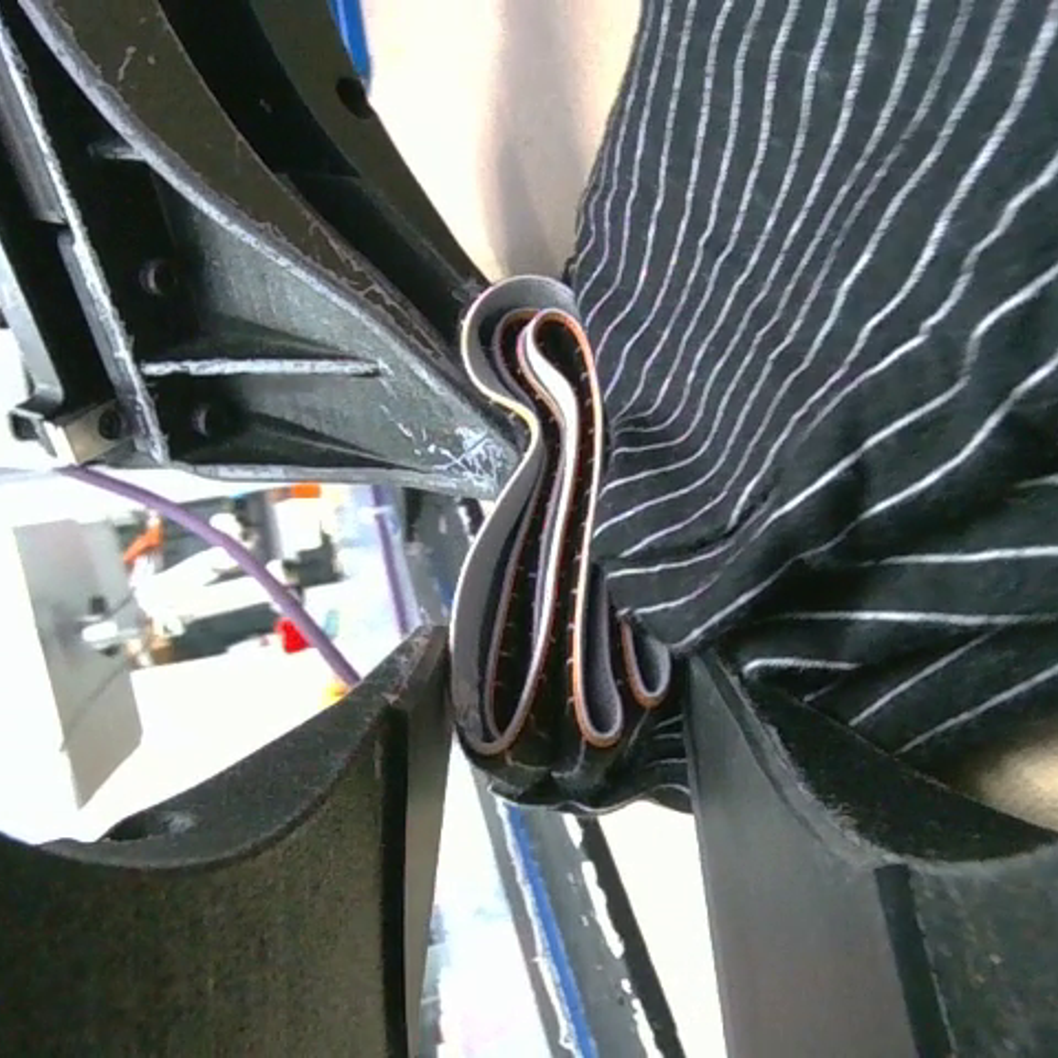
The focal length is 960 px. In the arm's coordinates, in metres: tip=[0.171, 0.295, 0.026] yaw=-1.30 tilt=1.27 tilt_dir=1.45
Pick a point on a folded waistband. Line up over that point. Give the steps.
Folded waistband: at (545, 552)
Spot straight below the gripper: (572, 642)
Offset right in the picture ≈ -0.005 m
Offset up in the picture ≈ 0.014 m
Picture right, in the arm's axes = (cos(yaw), sin(yaw)) = (cos(-1.30), sin(-1.30)) = (0.267, -0.964)
Picture up, in the arm's axes = (-sin(yaw), cos(yaw)) = (0.964, 0.267)
Move = offset right × picture right + offset up × picture up = -0.005 × (0.267, -0.964) + 0.014 × (0.964, 0.267) = (0.012, 0.009) m
New position = tip + move = (0.171, 0.295) + (0.012, 0.009) = (0.183, 0.304) m
Length of the move = √(0.012² + 0.009²) = 0.015 m
Lined up before moving (within 0.02 m)? 0.015 < 0.02, so yes
